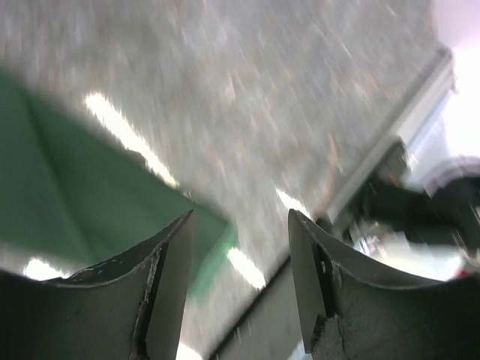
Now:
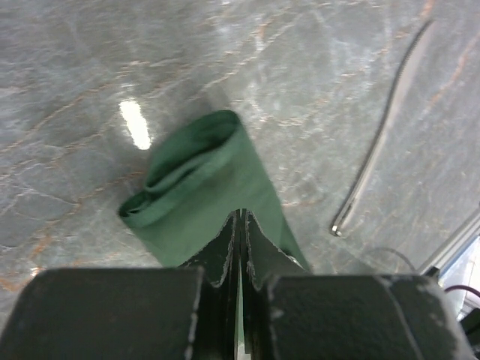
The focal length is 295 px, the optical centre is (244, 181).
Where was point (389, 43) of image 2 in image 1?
out of view
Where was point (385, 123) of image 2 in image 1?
out of view
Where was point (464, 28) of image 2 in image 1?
out of view
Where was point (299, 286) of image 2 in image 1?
on the gripper
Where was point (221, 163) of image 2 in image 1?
out of view
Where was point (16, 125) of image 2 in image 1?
out of view
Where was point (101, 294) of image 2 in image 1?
on the gripper
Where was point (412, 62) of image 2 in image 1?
out of view
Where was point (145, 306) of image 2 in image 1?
on the gripper
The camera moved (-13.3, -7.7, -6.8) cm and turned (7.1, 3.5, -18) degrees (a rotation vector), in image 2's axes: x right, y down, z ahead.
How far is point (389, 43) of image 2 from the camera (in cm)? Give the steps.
Match in image 1: out of view, so can't triangulate
Depth ≈ 24.9 cm
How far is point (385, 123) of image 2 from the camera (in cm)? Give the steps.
Match in image 1: out of view, so can't triangulate
Depth ≈ 28.2 cm
